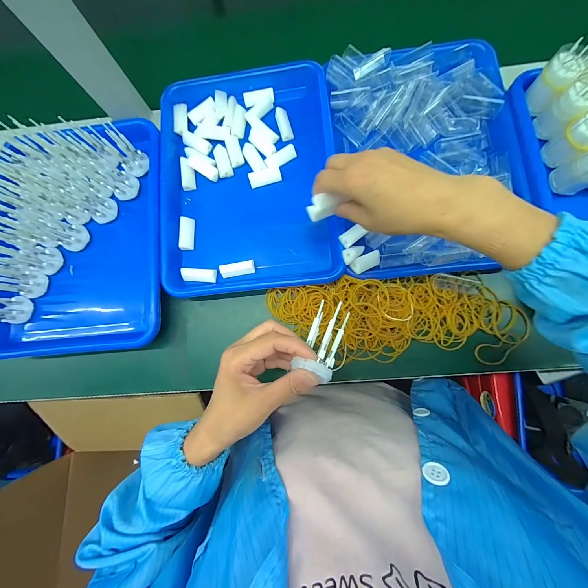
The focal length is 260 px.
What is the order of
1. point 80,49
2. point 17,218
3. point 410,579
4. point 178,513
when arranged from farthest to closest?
point 17,218 → point 80,49 → point 178,513 → point 410,579

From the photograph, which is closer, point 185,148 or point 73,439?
point 185,148

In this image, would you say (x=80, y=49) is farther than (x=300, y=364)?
Yes

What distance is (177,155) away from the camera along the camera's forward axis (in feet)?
1.25

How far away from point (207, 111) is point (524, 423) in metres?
0.83

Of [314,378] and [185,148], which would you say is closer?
[314,378]

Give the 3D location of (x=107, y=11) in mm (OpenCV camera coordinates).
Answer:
(-237, -359, 326)

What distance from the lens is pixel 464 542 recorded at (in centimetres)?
16.7

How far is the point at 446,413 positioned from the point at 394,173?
333mm

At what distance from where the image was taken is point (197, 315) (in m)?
0.36

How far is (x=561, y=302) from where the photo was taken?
17.7 cm

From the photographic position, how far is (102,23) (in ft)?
1.05

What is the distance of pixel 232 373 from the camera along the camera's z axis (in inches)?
8.70

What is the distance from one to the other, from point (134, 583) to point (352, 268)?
14.46 inches

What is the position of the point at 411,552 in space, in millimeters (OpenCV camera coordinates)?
(82, 180, 179)

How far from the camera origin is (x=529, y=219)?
175 millimetres

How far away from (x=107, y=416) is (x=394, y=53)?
96.0 centimetres

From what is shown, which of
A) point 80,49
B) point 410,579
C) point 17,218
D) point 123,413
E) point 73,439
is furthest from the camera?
point 123,413

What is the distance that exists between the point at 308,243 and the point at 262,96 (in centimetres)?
23.9

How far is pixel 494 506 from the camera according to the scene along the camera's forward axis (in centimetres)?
18.6

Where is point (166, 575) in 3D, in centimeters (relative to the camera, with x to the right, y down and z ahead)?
(-11.2, 24.8, 22.6)

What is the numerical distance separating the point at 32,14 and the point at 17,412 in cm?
71.1

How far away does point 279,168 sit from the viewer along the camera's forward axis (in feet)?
1.21
